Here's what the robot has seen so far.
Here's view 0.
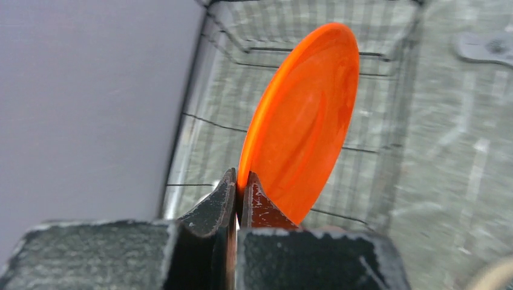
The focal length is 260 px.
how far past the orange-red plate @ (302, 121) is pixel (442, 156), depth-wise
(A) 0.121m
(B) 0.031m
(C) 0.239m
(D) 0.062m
C
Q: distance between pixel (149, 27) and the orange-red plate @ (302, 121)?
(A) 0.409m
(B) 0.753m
A
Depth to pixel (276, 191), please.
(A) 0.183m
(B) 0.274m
A
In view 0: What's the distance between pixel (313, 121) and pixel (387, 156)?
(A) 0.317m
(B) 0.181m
A
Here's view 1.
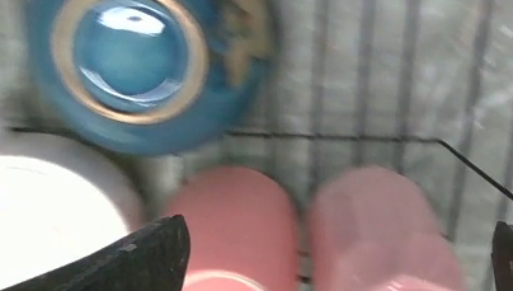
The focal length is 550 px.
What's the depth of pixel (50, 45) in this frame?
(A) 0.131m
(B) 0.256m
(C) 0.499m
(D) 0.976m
B
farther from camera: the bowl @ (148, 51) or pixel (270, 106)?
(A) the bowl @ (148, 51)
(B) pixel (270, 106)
B
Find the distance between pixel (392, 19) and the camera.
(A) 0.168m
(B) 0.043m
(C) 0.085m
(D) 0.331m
D
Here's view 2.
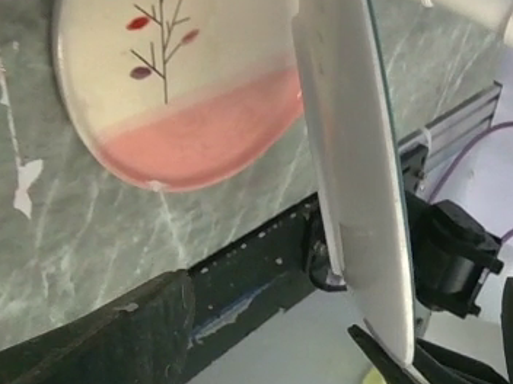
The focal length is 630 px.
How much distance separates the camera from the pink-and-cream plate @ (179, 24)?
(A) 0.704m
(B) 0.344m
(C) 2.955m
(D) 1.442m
B
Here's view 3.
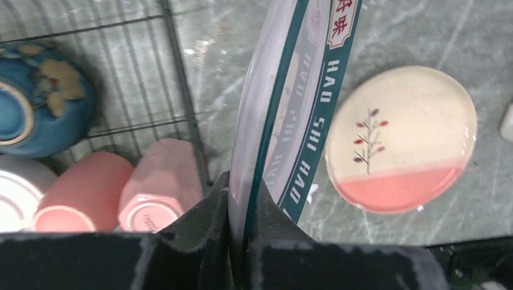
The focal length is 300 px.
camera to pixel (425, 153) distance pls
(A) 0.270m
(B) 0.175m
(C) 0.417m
C
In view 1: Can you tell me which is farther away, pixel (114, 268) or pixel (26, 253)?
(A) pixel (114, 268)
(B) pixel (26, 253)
B
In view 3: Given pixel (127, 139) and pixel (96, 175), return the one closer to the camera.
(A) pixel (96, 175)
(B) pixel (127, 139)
A
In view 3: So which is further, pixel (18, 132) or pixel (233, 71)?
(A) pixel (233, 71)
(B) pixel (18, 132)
A
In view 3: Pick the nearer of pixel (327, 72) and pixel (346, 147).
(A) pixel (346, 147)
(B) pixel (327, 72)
B
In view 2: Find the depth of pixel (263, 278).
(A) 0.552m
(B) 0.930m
A
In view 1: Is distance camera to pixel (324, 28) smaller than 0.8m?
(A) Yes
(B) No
A
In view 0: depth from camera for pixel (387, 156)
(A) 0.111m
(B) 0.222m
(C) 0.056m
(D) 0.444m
D
